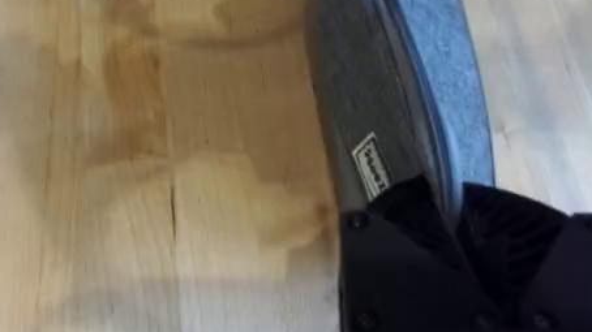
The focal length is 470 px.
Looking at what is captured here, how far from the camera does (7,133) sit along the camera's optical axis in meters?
0.281

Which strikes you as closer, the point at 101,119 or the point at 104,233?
the point at 104,233

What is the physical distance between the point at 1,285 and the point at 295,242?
15.1cm

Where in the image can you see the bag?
(399, 59)

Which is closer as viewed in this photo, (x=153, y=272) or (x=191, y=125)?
(x=153, y=272)

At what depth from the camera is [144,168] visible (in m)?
0.278

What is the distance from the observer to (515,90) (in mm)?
314

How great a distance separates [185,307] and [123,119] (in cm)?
11.6

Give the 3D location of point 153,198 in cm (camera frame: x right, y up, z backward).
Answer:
(-7.9, -1.8, -27.3)

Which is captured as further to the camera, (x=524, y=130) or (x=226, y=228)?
(x=524, y=130)

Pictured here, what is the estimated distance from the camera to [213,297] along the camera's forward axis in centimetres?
25.6

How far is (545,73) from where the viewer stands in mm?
320

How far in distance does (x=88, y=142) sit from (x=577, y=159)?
30.4cm

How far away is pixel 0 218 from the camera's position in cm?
26.4

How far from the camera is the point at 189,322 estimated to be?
25.1cm

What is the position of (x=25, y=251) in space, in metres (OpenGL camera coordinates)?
(-0.141, -0.045, -0.259)

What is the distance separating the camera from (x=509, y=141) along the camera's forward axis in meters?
0.301

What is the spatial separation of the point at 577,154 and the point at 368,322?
0.261 m
